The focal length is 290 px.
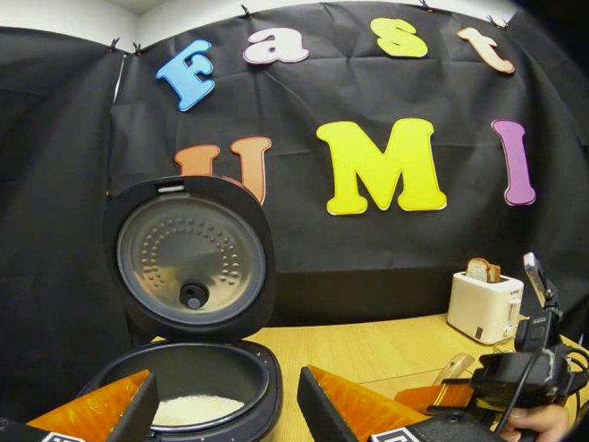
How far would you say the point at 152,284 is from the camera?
1.097ft

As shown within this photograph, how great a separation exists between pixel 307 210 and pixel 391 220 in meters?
0.234

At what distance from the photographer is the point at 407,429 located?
0.064 metres

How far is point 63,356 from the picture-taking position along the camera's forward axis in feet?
1.986

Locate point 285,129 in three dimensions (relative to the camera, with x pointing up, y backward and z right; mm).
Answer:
(307, -801, -15)

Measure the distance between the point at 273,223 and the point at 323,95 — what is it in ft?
1.505

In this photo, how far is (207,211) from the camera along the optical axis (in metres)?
0.307

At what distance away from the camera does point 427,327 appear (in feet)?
2.171

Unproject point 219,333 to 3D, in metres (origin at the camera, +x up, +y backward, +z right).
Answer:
(-0.170, -0.341, -0.096)

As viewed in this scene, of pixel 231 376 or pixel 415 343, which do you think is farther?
pixel 415 343

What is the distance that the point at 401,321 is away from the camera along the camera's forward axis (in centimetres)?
72.9

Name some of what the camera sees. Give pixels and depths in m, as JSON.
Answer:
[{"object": "open rice cooker", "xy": [197, 431], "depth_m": 0.156}]

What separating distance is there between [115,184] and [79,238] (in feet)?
0.821

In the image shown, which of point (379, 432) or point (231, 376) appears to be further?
point (231, 376)

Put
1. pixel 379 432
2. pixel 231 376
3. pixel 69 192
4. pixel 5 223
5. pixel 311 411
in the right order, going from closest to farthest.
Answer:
pixel 379 432, pixel 311 411, pixel 231 376, pixel 5 223, pixel 69 192

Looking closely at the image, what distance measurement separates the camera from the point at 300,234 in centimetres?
76.9

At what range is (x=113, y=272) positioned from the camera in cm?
31.6

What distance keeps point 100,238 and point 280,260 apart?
2.086 feet
